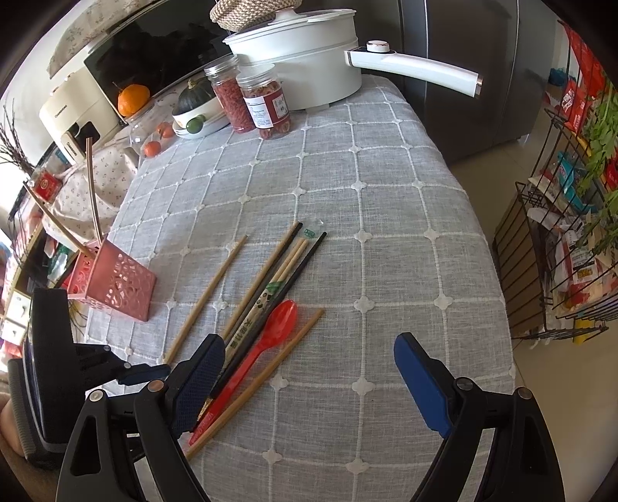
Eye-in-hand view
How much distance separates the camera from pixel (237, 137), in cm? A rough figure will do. About 36 cm.
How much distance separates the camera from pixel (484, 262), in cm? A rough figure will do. About 19 cm.
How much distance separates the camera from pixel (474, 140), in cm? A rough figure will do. About 52 cm.
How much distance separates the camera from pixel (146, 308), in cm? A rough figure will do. About 25 cm.
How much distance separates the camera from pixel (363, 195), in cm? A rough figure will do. About 25 cm.
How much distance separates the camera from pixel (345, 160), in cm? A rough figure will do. About 28 cm.
